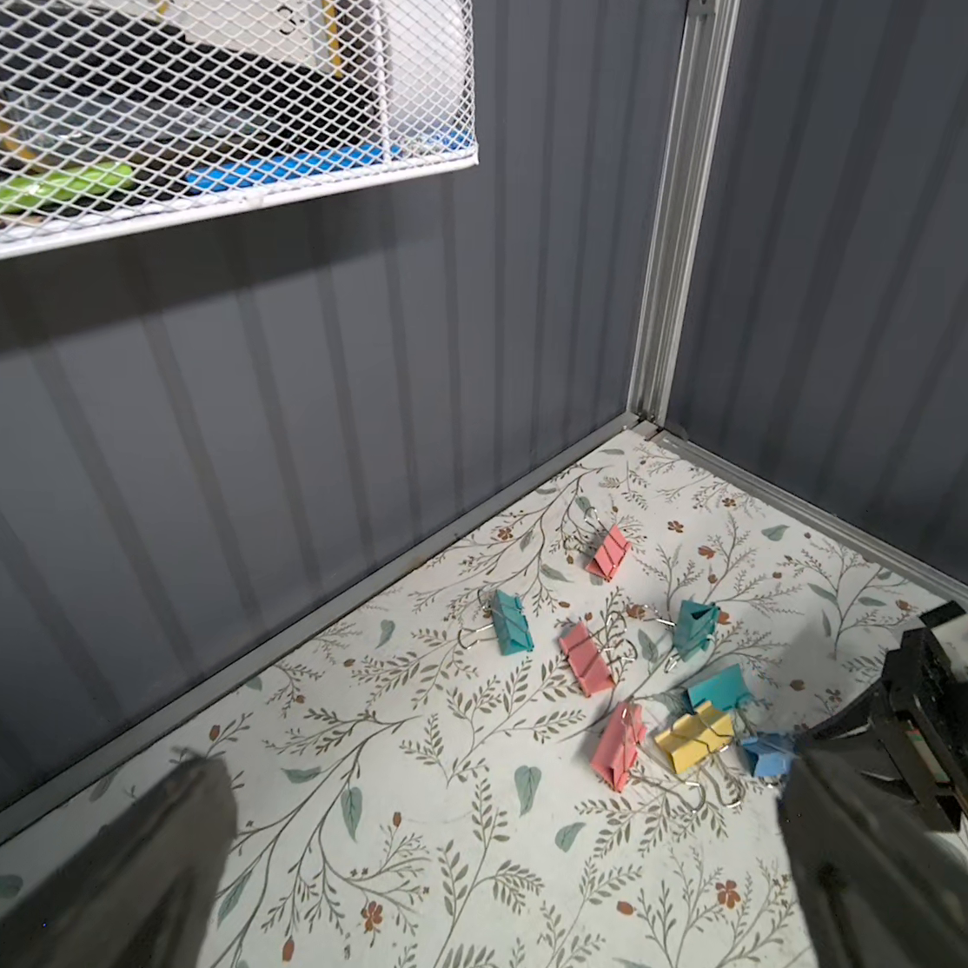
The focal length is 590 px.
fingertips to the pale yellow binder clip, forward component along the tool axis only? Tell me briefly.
That'd be 22.4 centimetres.
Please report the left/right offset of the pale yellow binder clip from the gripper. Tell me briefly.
14.3 centimetres right.
